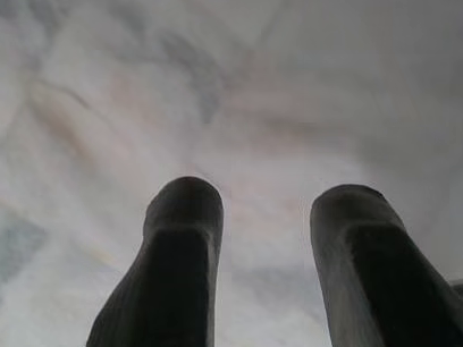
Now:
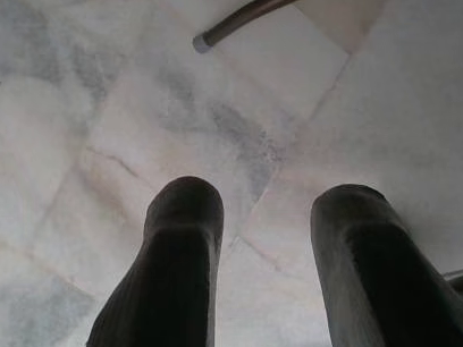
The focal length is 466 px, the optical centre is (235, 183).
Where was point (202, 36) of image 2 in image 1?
out of view
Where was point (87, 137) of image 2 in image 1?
[40, 71]
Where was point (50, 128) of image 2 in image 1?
[3, 63]
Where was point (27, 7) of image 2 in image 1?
out of view
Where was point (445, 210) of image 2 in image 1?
[389, 131]
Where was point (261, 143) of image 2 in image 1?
[211, 71]
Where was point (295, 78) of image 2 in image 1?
[244, 7]
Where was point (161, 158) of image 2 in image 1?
[113, 89]
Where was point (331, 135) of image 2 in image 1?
[279, 61]
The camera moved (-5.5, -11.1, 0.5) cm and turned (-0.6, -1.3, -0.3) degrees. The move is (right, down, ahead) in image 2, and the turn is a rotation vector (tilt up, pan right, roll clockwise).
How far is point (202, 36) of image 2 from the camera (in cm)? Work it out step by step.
Same point in image 1: out of view, so can't triangulate
Depth by eye ~ 67.0 cm
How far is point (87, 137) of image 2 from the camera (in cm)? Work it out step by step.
Same point in image 1: (40, 71)
Lens distortion: small
Corrected for the turn = (40, 71) rotated by (0.6, 1.3, 0.3) degrees = (52, 66)
Shift in y = 66 - 137 = -71 px
Pixels from centre = 66 - 183 = -117 px
Depth = (focal length * move down - pixels from centre * move ahead) / shift = (466 * (-11.1) - (-117) * 0.5) / (-71) = (-5172.6 - (-58.5)) / (-71) = -5114.1 / (-71) = 72.0 cm
